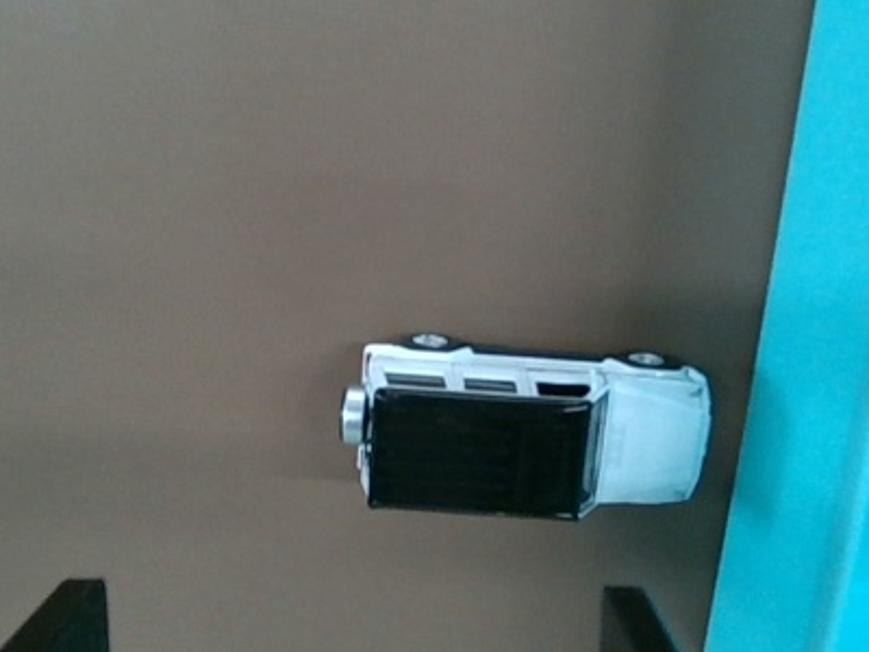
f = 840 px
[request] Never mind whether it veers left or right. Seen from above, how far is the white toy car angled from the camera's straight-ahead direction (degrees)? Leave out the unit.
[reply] 81
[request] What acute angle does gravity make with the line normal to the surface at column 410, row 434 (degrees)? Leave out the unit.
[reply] 2
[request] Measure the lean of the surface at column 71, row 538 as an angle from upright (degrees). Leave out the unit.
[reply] 90
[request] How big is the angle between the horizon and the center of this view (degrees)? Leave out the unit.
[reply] 75
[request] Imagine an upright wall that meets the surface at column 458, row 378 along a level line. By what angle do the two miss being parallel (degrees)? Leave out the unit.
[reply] 8
